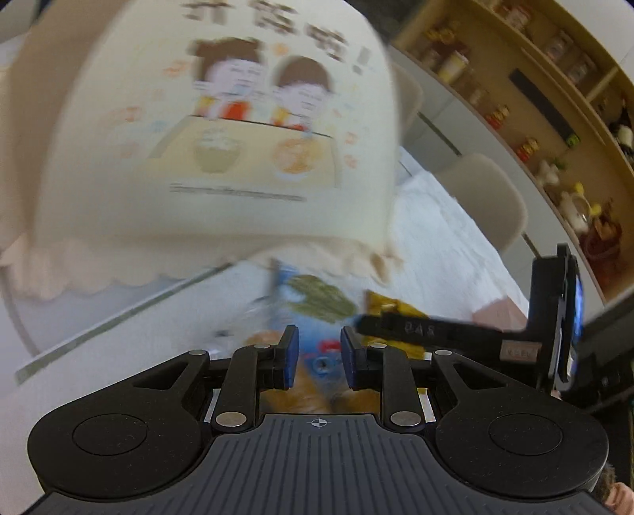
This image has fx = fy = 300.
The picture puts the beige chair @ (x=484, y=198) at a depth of 94 cm.
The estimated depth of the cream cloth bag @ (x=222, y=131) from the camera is 20 cm.
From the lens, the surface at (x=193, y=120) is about 19 cm away.
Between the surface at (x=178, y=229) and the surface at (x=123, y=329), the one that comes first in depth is the surface at (x=123, y=329).
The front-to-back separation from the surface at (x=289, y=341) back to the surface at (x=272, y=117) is 10 cm.
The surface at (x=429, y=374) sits 9 cm from the camera.
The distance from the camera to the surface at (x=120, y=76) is 14 cm.
